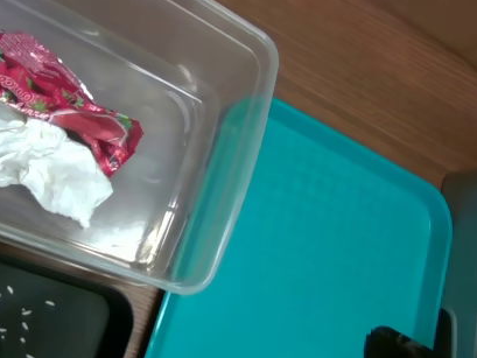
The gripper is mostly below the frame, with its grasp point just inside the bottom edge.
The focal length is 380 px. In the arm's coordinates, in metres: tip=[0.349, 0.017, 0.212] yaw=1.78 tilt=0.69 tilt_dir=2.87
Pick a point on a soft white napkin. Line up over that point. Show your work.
Soft white napkin: pixel (27, 172)
Going straight down, the gripper lands at: (83, 287)
Error right in the image ≈ -0.045 m
Error up in the image ≈ 0.081 m
Image right, in the arm's axes = (cos(yaw), sin(yaw)) = (cos(1.78), sin(1.78)) = (-0.208, 0.978)
Image up, in the arm's axes = (-sin(yaw), cos(yaw)) = (-0.978, -0.208)
Move = error right × image right + error up × image up = -0.045 × (-0.208, 0.978) + 0.081 × (-0.978, -0.208) = (-0.070, -0.061) m
New position = tip + move = (0.349, 0.017) + (-0.070, -0.061) = (0.279, -0.044) m
Distance to move = √((-0.070)² + (-0.061)²) = 0.093 m
Lined up to begin with (within 0.02 m)? 0.093 ≥ 0.02, so no
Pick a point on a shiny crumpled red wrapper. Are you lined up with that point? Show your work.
Shiny crumpled red wrapper: pixel (44, 96)
Going straight down, the gripper lands at: (83, 287)
Error right in the image ≈ -0.037 m
Error up in the image ≈ 0.134 m
Image right, in the arm's axes = (cos(yaw), sin(yaw)) = (cos(1.78), sin(1.78)) = (-0.208, 0.978)
Image up, in the arm's axes = (-sin(yaw), cos(yaw)) = (-0.978, -0.208)
Move = error right × image right + error up × image up = -0.037 × (-0.208, 0.978) + 0.134 × (-0.978, -0.208) = (-0.123, -0.064) m
New position = tip + move = (0.349, 0.017) + (-0.123, -0.064) = (0.226, -0.047) m
Distance to move = √((-0.123)² + (-0.064)²) = 0.139 m
Lined up (within 0.02 m)? 0.139 ≥ 0.02, so no
